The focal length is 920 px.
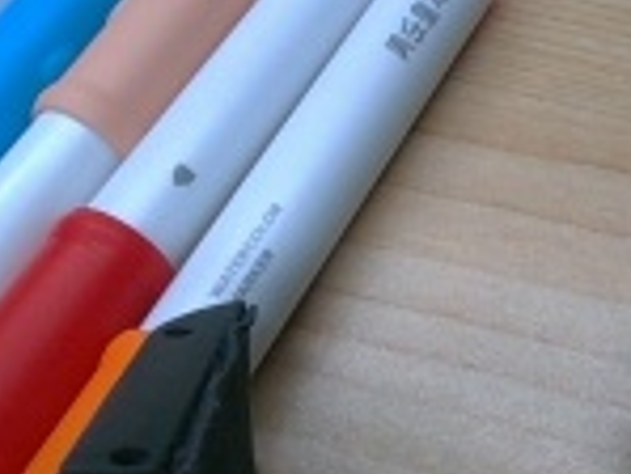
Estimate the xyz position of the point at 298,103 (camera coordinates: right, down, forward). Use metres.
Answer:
(-0.002, -0.019, 0.136)

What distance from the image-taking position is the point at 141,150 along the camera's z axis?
12.7cm

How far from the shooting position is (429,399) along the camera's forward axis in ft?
0.383

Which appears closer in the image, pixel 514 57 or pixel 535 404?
pixel 535 404

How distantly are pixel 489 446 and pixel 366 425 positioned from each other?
0.016 meters

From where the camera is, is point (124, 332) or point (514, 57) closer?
point (124, 332)

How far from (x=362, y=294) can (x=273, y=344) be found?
1.4 cm

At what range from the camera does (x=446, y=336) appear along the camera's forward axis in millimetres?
122

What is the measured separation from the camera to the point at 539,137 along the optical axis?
0.140 metres

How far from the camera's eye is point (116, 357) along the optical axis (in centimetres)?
10.9

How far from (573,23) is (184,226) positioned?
0.076 metres

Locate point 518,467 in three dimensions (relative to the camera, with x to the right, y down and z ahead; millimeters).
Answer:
(25, 28, 110)

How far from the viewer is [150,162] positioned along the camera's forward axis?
0.409 ft

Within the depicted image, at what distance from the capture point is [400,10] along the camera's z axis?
13.7 centimetres

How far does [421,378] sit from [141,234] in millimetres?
40

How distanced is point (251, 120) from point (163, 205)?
0.74 inches

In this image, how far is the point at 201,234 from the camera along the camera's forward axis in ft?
0.402

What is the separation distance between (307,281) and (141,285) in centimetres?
2.2

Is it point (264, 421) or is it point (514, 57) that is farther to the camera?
point (514, 57)

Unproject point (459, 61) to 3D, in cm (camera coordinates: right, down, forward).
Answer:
(2.4, -2.9, 15.2)

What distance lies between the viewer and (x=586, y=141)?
138 mm
